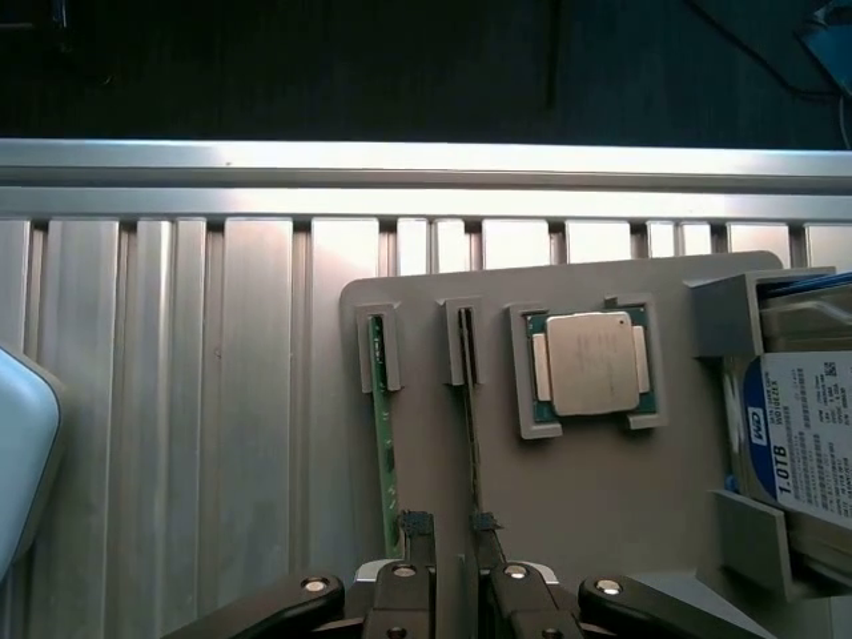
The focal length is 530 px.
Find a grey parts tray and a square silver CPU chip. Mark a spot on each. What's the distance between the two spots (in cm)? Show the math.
Grey parts tray: pixel (605, 493), depth ≈ 23.2 cm
Square silver CPU chip: pixel (590, 345), depth ≈ 22.3 cm
Offset in the image plane ≈ 6.7 cm
Depth offset = 23.2 - 22.3 = 0.9 cm
Distance = sqrt(offset in the image plane^2 + depth offset^2) = sqrt(6.7^2 + 0.9^2) = 6.8 cm
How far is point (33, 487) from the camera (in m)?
0.20
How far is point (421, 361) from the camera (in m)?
0.23
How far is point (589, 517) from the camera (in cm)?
23.1
